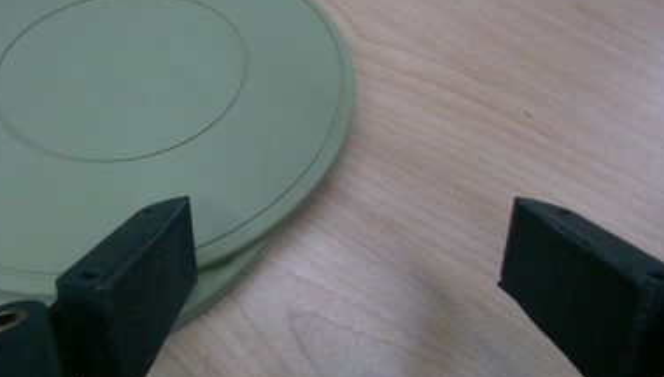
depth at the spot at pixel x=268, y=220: 11.6 cm.
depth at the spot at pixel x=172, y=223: 7.5 cm.
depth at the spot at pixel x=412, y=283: 12.1 cm.
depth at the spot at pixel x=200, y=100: 13.2 cm.
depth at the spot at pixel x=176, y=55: 13.1 cm.
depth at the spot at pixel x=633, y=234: 14.1 cm.
